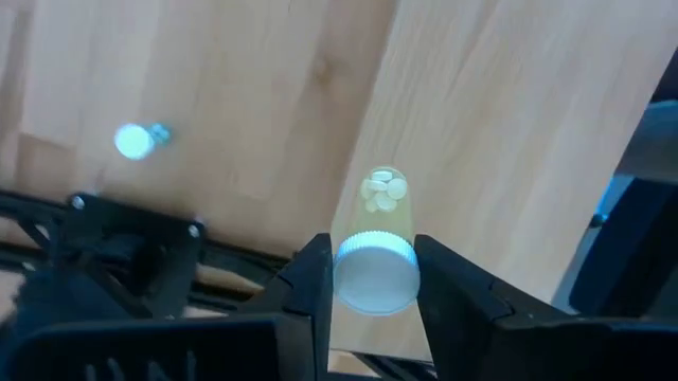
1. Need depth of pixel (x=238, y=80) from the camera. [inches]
13.0 in
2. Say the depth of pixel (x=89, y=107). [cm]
31.5 cm
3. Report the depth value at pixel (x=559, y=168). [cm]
24.7 cm
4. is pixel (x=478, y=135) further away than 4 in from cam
Yes
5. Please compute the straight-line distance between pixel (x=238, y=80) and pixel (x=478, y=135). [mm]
228 mm
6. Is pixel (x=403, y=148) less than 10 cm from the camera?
No
